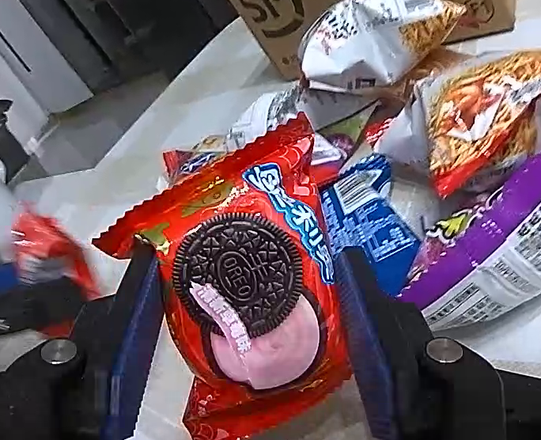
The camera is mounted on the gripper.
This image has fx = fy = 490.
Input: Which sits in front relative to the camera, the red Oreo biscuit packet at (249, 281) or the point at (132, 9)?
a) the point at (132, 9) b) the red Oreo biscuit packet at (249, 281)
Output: b
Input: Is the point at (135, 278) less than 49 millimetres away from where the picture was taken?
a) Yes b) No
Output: b
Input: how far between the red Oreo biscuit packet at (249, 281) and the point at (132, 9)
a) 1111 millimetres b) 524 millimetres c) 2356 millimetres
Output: c
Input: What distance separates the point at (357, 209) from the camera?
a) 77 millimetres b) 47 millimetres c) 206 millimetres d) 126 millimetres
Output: c
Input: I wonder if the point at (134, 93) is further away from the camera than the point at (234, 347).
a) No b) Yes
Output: b
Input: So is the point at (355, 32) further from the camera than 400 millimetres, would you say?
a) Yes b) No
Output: b
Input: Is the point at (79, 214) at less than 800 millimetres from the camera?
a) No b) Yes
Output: b
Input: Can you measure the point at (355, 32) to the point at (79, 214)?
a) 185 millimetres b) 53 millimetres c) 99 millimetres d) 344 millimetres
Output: d
